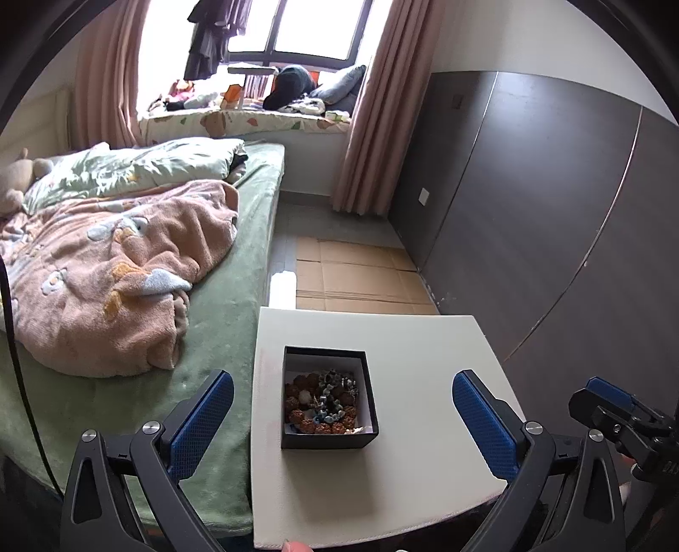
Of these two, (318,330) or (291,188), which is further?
(291,188)

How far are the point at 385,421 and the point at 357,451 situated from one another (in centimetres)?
5.8

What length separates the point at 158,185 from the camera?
0.604 metres

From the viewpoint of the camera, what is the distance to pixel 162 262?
13.90 inches

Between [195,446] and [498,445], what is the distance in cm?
10.2

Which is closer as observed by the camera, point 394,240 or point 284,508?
point 284,508

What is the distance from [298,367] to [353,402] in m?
0.084

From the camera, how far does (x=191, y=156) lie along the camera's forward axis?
67.2cm

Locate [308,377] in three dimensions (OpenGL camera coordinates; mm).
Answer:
(-42, -104, -316)

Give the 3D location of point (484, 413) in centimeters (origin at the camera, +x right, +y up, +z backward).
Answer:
(5.1, -4.2, -7.7)

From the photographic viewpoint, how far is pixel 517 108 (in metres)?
0.630

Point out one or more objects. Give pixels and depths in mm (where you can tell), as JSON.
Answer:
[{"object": "small black box", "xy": [329, 442], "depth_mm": 249}, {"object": "white table", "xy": [425, 382], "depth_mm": 377}, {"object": "green sheet", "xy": [212, 340], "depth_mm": 349}, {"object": "pink blanket", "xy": [115, 272]}, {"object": "grey wardrobe wall", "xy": [531, 212], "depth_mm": 670}]

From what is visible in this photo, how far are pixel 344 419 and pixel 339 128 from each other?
1.666 metres

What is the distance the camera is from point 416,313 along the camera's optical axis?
3.826 ft

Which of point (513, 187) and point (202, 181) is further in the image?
point (513, 187)

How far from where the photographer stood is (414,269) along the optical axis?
1.441 meters

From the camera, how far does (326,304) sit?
1.096 m

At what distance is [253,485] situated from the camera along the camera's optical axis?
0.218 m
